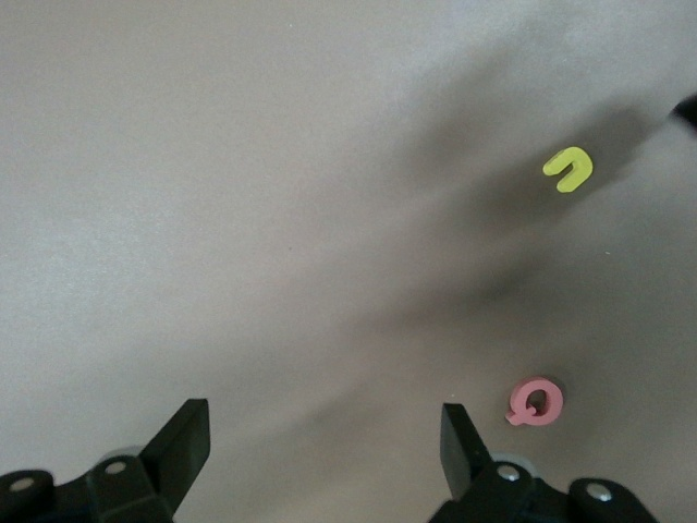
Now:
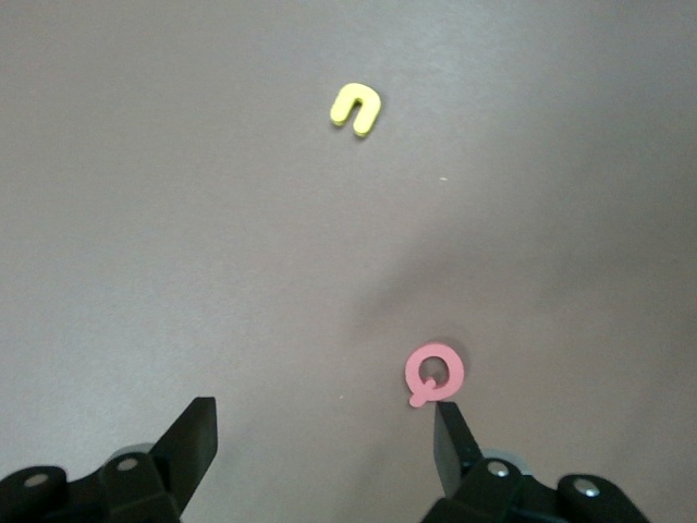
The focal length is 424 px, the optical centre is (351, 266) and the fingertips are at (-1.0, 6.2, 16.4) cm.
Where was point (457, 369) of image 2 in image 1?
[558, 403]
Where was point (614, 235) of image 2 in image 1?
out of view
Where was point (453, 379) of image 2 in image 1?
[552, 410]
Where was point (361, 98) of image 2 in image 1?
[576, 163]
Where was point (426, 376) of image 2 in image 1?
[529, 404]
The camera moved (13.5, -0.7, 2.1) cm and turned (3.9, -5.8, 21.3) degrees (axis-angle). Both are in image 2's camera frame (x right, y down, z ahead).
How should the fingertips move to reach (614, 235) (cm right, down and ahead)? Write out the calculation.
In image 1: out of view, so can't triangulate
Depth: about 23.2 cm
Right of the camera: about 14.6 cm
Down from the camera: about -1.7 cm
Offset = (right, down, depth) - fingertips = (14.6, -1.7, 23.2) - (-1.0, 6.2, 16.4) = (15.6, -7.9, 6.8) cm
Between the fingers? no
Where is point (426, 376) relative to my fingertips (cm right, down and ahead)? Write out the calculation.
In image 1: (529, 404)
Lens distortion: small
Corrected for the turn = (529, 404) rotated by (-3.9, 5.8, -21.3) degrees = (633, 356)
Shift in x = 633 - 426 = 207 px
Pixels from centre = 633 - 351 = 282 px
Depth = (focal length * move right - pixels from centre * move ahead) / shift = (424 * 13.5 - 282 * 2.1) / 207 = (5724 - 592.2) / 207 = 5131.8 / 207 = 24.8 cm
Right of the camera = (x - centre x) * depth / focal length = (426 - 351) * 24.8 / 424 = 4.4 cm
Down from the camera = (y - centre y) * depth / focal length = (376 - 266) * 24.8 / 424 = 6.4 cm
Offset = (right, down, depth) - fingertips = (4.4, 6.4, 24.8) - (-1.0, 6.2, 16.4) = (5.4, 0.2, 8.4) cm
Between the fingers? no
